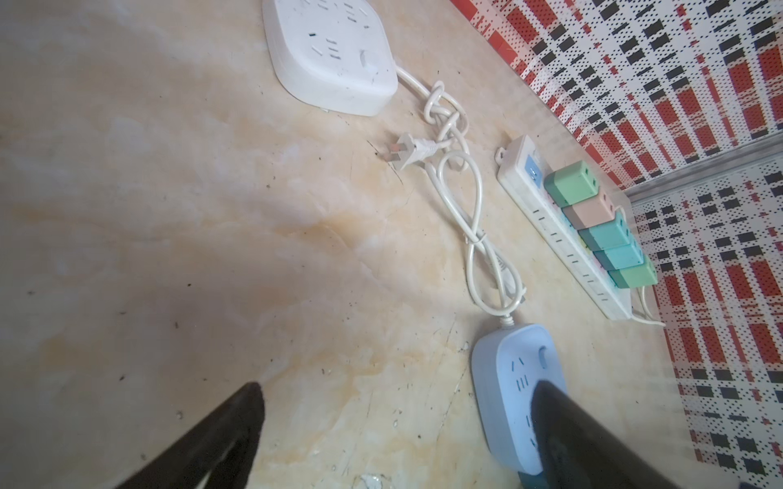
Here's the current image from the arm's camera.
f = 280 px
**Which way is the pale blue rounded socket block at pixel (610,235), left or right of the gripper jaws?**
right

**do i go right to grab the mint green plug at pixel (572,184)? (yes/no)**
yes

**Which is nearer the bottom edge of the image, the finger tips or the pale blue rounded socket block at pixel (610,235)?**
the finger tips

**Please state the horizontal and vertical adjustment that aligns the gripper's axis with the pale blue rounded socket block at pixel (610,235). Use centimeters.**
right 27.9 cm, then down 6.7 cm

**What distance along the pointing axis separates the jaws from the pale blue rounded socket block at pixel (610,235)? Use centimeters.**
26.0 cm

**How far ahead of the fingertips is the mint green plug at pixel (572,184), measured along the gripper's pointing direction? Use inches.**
10.5 in

